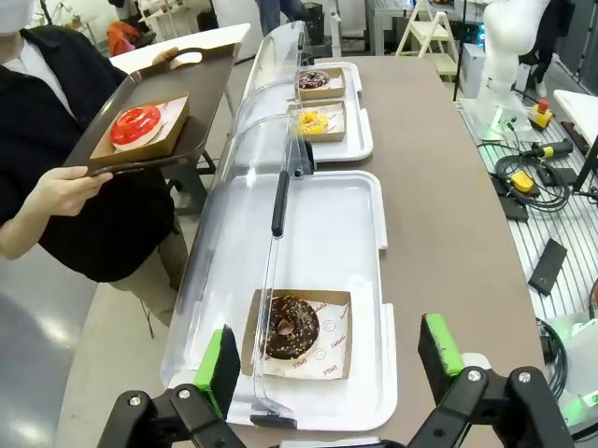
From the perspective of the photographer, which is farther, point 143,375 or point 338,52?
point 338,52

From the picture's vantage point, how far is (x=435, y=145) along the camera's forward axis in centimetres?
70.6

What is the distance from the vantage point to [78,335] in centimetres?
150.3

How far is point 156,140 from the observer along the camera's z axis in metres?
0.453

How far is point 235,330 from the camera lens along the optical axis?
0.496 metres

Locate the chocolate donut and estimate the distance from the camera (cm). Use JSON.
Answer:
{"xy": [287, 326], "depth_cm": 46.8}

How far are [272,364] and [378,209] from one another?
1.024 ft

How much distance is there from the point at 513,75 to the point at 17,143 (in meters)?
1.209

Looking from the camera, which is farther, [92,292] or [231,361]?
[92,292]

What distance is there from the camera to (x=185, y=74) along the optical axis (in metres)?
0.623

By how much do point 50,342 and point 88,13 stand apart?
15.192 ft

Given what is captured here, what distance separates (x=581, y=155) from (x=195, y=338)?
121.7cm

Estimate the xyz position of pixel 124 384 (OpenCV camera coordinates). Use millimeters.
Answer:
(-811, 729, 1322)

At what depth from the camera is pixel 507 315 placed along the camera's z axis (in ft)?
1.478

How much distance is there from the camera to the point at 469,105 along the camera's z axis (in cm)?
100.5

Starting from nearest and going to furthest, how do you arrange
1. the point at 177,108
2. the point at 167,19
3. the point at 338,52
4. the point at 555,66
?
the point at 177,108, the point at 338,52, the point at 555,66, the point at 167,19

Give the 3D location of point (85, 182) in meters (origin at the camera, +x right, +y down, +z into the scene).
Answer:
(-0.308, -0.066, 0.421)

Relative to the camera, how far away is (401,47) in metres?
2.024
